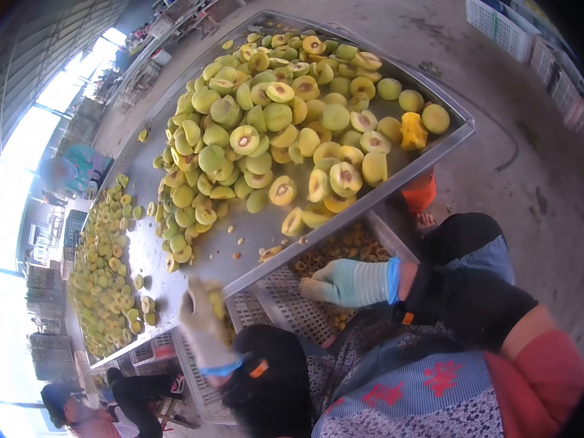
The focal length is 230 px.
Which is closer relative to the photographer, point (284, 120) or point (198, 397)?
point (284, 120)

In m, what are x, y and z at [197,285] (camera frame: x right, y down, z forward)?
(-0.143, 0.099, 0.309)

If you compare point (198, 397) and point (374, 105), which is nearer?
point (374, 105)

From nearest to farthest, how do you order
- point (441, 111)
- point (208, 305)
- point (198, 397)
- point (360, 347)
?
1. point (208, 305)
2. point (441, 111)
3. point (360, 347)
4. point (198, 397)

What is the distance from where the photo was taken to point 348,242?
31.54 inches

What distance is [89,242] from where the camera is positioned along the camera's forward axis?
100.5 centimetres

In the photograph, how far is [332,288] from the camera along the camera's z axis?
0.915ft

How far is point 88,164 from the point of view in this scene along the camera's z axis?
114.6 centimetres

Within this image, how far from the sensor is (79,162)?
1.12 meters

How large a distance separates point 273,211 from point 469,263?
1.298ft

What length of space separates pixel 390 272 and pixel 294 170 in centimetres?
34.0

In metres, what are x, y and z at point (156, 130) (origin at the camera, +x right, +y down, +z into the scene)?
(-0.707, -0.484, 0.963)

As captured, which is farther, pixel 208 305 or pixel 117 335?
pixel 117 335

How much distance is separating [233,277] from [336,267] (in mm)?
294

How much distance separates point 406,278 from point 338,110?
0.33 m

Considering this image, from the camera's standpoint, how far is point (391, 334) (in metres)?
0.40

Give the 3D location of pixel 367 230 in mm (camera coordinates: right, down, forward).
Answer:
(269, 38, 768)

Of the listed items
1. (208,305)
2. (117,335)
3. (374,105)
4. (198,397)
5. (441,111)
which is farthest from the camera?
(117,335)

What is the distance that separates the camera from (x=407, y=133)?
356 millimetres

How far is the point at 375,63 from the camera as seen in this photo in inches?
15.78

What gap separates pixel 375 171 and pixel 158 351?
109.8 cm

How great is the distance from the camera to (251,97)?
420mm

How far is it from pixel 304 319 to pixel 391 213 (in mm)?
452
